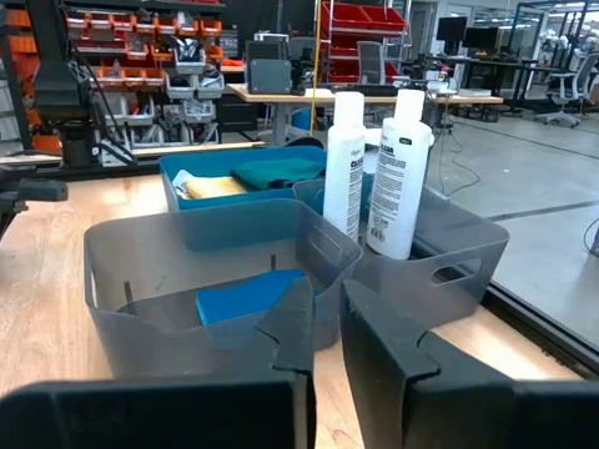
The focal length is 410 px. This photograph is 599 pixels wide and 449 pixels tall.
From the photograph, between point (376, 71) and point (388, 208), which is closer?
point (388, 208)

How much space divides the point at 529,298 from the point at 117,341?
2.058m

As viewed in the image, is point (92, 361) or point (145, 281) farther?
point (145, 281)

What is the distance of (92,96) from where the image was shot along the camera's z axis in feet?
2.105

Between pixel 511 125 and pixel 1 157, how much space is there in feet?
19.467

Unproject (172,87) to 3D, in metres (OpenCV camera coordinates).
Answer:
(-0.690, -0.743, 2.188)

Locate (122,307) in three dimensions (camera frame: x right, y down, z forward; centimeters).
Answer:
(-15.9, 7.5, 36.0)

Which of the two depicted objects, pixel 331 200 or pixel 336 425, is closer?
pixel 336 425

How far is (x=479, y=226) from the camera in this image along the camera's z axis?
38.0 cm

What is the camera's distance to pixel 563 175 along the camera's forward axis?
12.335 feet

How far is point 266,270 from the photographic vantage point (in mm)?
422

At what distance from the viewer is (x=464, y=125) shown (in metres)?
5.344

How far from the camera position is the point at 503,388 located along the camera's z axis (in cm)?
3.7

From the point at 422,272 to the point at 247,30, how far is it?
4768 mm

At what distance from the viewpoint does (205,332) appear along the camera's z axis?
0.859ft

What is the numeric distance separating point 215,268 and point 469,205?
2921mm

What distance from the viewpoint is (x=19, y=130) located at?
236.5 cm

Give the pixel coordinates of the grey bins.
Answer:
(219, 281)
